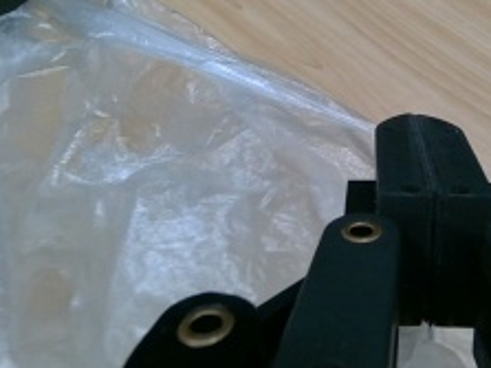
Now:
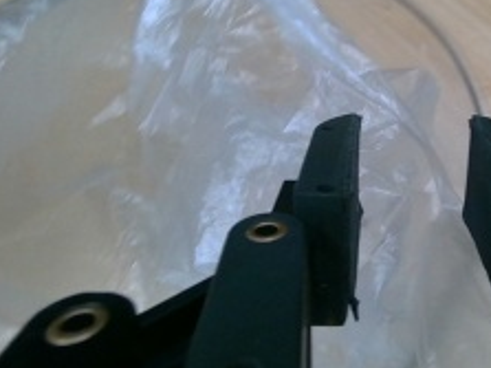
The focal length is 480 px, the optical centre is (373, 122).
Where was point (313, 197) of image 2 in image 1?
on the gripper
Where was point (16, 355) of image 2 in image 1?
on the gripper
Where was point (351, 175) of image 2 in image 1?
on the gripper
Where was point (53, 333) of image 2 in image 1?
on the gripper
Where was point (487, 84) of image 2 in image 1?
hidden
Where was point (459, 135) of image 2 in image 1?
hidden
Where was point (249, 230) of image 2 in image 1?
on the gripper
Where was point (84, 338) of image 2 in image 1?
on the gripper
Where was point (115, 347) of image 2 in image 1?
on the gripper
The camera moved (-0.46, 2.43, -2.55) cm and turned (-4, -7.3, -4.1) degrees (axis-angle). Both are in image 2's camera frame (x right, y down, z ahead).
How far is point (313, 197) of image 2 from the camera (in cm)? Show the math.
In image 1: it moves with the camera, so can't triangulate
Estimated depth ≈ 7.3 cm
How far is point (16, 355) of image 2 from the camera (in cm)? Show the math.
In image 1: it moves with the camera, so can't triangulate
Estimated depth ≈ 5.0 cm
